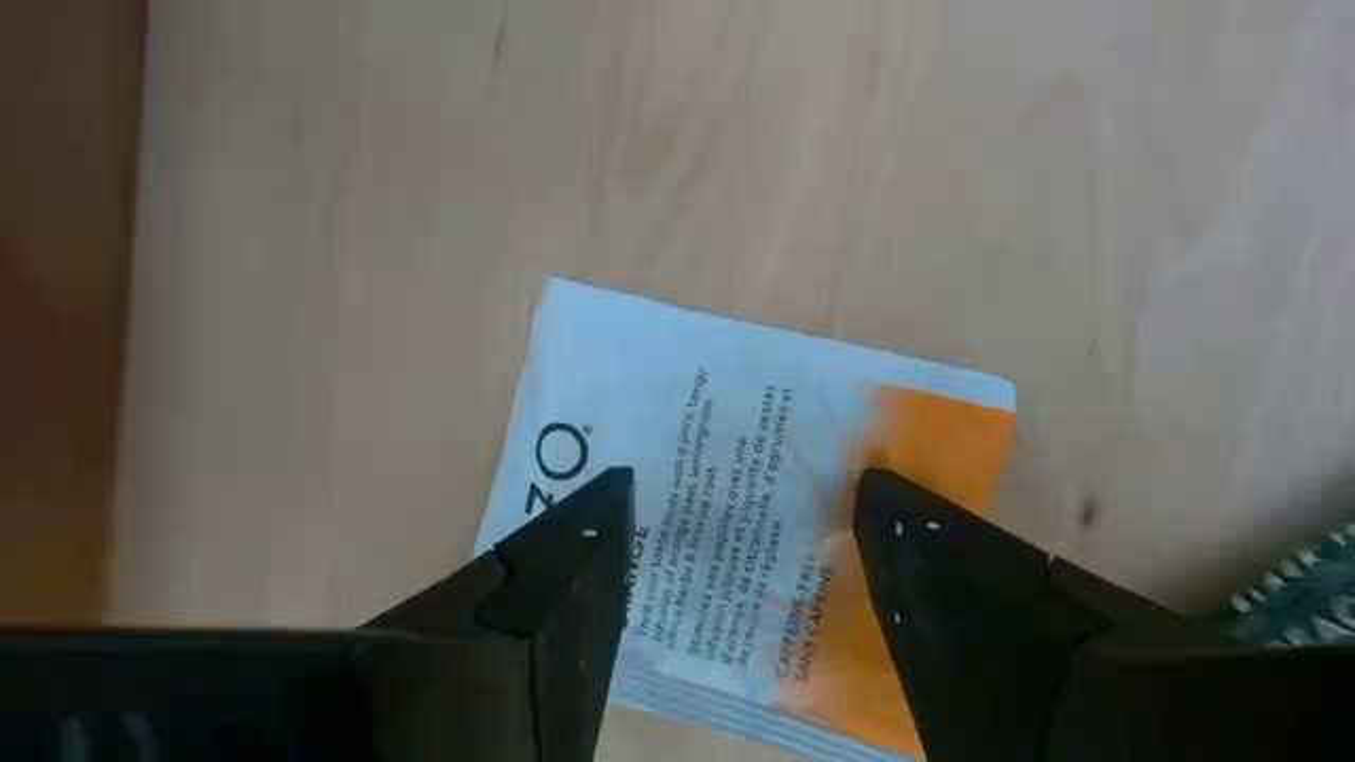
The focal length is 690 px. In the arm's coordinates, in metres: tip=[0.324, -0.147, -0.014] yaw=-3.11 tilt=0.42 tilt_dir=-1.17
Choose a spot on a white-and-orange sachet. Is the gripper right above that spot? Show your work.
White-and-orange sachet: pixel (744, 545)
Where the gripper would land: (746, 507)
Gap right in the picture ≈ 0.000 m
Gap up in the picture ≈ -0.006 m
Picture right, in the arm's axes = (cos(yaw), sin(yaw)) = (cos(-3.11), sin(-3.11)) = (-1.000, -0.032)
Picture up, in the arm's axes = (-sin(yaw), cos(yaw)) = (0.032, -1.000)
Move = gap right * picture right + gap up * picture up = 0.000 * (-1.000, -0.032) + (-0.006) * (0.032, -1.000) = (0.000, 0.006) m
Target = tip + move = (0.324, -0.147) + (0.000, 0.006) = (0.324, -0.141) m
Length of the move = sqrt(0.000^2 + 0.006^2) = 0.006 m
Lined up (within 0.02 m)? 0.006 < 0.02, so yes
